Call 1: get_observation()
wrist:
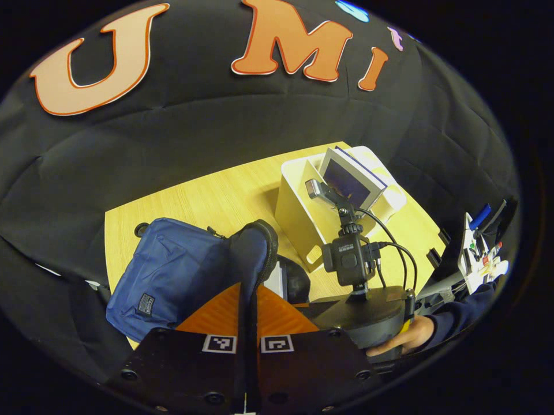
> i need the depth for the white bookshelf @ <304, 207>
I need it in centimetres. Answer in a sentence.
Judging by eye, the white bookshelf @ <304, 207> is 37.9 centimeters from the camera.
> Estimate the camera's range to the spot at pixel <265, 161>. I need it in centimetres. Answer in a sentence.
The distance between the camera and the spot at pixel <265, 161> comes out to 69.9 centimeters.
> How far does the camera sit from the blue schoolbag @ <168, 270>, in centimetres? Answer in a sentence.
The camera sees the blue schoolbag @ <168, 270> at a depth of 29.8 centimeters.
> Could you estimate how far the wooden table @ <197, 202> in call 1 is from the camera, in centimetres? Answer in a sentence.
From the lens, the wooden table @ <197, 202> in call 1 is about 53.2 centimeters away.
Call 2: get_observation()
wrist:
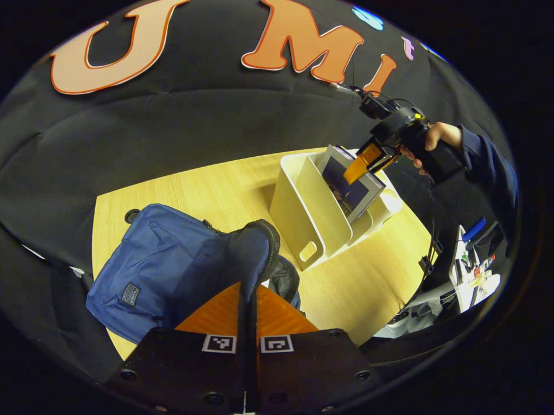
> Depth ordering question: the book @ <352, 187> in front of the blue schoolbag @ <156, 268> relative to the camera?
no
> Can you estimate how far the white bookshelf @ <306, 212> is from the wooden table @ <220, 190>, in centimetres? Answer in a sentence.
The segment joining the wooden table @ <220, 190> and the white bookshelf @ <306, 212> has a length of 30.4 centimeters.
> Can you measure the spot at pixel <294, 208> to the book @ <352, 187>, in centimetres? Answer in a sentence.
In the real scene, the spot at pixel <294, 208> and the book @ <352, 187> are separated by 14.9 centimeters, point to point.
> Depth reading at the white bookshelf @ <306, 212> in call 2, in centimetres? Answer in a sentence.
The depth of the white bookshelf @ <306, 212> in call 2 is 36.5 centimeters.
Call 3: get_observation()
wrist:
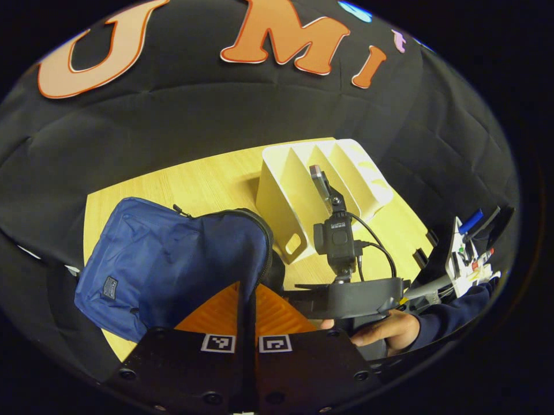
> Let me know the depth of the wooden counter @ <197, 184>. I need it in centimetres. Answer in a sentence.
Along the camera's viewing axis, the wooden counter @ <197, 184> is 55.2 centimeters out.
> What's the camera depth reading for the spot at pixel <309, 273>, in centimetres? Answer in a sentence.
Measured from the camera, the spot at pixel <309, 273> is 45.3 centimeters away.
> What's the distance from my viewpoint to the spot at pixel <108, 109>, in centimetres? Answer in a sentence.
Along the camera's viewing axis, the spot at pixel <108, 109> is 23.1 centimeters out.
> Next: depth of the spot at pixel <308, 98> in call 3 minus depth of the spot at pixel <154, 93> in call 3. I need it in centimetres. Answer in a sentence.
The spot at pixel <308, 98> in call 3 sits deeper in the scene than the spot at pixel <154, 93> in call 3, by 25.9 centimeters.
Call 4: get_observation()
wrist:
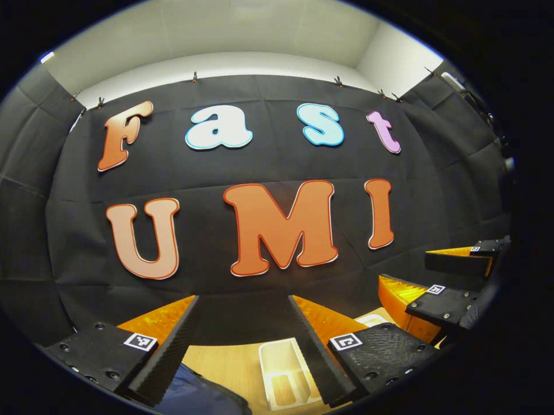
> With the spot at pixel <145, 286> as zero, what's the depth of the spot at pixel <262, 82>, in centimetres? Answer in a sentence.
Subtracting the depth of the spot at pixel <145, 286> from that of the spot at pixel <262, 82> gives 16.2 centimeters.
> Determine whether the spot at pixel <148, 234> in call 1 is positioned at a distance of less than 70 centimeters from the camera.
yes
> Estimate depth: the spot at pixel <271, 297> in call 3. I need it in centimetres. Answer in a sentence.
The distance between the camera and the spot at pixel <271, 297> in call 3 comes out to 11.3 centimeters.
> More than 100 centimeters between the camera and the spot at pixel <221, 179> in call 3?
no
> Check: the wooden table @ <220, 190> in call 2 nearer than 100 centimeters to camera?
yes
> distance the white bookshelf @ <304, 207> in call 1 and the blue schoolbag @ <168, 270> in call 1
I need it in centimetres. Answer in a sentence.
The direct distance between the white bookshelf @ <304, 207> in call 1 and the blue schoolbag @ <168, 270> in call 1 works out to 31.3 centimeters.
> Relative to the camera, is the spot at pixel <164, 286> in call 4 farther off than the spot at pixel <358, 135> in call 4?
no
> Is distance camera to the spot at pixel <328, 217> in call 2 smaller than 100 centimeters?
yes
